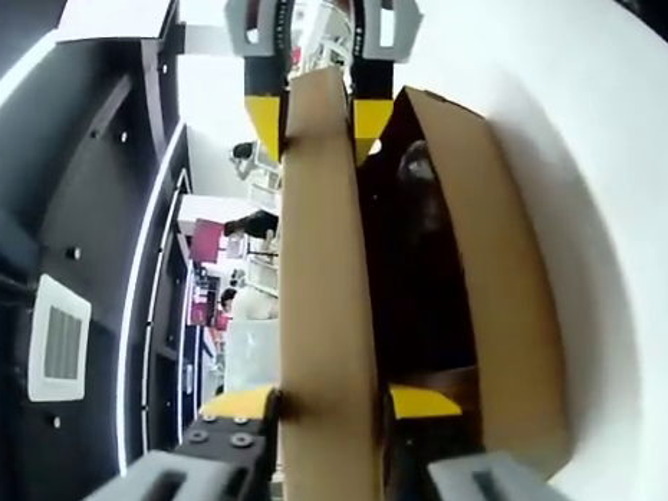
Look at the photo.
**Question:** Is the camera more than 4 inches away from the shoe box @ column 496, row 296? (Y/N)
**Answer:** Y

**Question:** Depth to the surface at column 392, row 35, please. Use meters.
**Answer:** The camera is 0.116 meters from the surface at column 392, row 35.

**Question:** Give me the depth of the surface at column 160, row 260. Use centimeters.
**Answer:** It's about 456.6 centimeters away.

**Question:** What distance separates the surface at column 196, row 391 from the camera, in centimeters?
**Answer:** That's 484.6 centimeters.

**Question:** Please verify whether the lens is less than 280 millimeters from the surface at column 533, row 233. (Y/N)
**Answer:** Y

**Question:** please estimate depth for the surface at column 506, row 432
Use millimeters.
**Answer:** It's 116 millimeters away.

